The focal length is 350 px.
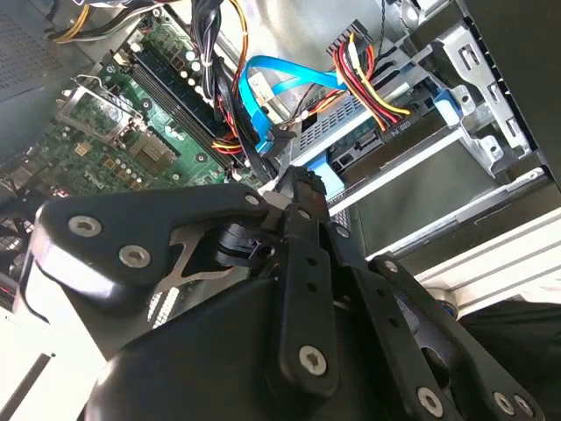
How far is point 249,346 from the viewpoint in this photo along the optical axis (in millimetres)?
67

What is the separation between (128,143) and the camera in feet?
1.207

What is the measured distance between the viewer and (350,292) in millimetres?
97

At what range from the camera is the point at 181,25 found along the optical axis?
1.003ft

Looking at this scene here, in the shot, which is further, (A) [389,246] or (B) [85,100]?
(B) [85,100]

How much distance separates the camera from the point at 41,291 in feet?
0.224

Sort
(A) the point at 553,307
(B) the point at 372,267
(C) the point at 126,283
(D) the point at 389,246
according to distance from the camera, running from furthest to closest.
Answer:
1. (A) the point at 553,307
2. (D) the point at 389,246
3. (B) the point at 372,267
4. (C) the point at 126,283

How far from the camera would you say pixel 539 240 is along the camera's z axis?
0.416 metres

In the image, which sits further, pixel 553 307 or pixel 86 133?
pixel 553 307

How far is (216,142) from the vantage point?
0.293m

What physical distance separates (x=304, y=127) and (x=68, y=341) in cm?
22.9

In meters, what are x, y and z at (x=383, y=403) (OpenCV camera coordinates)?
(0.021, 0.039, 0.069)

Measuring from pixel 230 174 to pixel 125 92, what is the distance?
0.130 meters

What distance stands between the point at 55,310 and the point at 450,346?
9.6 cm

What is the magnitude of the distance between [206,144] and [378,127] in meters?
0.203

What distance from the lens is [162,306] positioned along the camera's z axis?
0.437 metres

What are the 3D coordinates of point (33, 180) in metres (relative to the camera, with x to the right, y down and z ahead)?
(-0.267, -0.031, 0.375)

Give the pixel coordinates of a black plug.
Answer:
(399,128)
